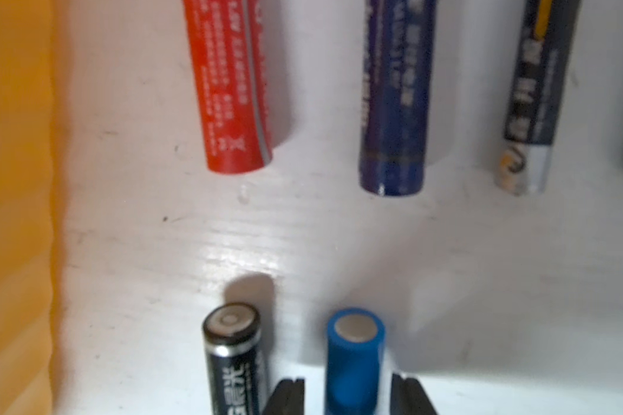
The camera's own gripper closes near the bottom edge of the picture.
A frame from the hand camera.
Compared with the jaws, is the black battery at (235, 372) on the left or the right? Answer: Left
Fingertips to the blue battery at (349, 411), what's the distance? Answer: 0.2 in
